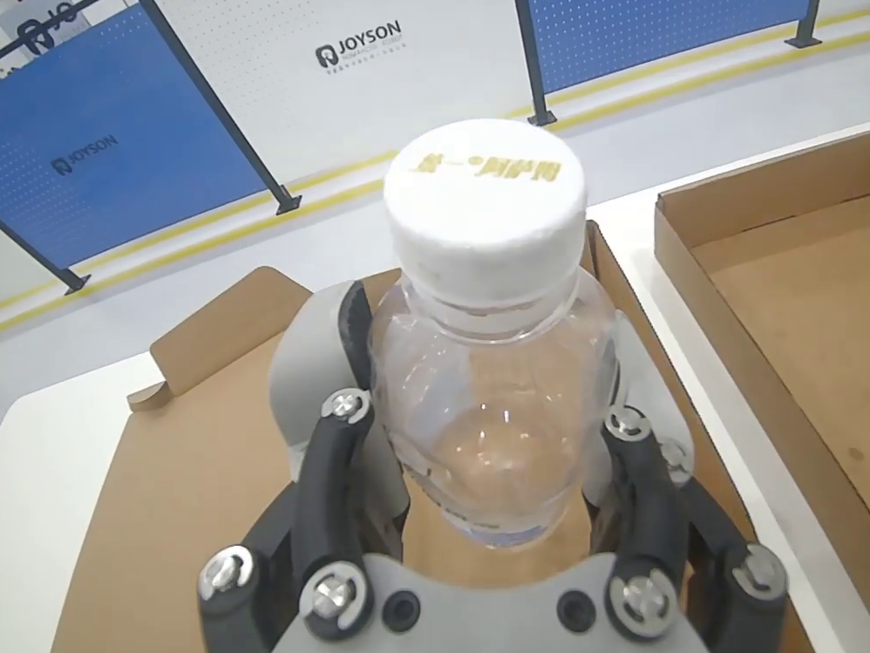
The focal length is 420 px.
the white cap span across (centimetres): 3.6
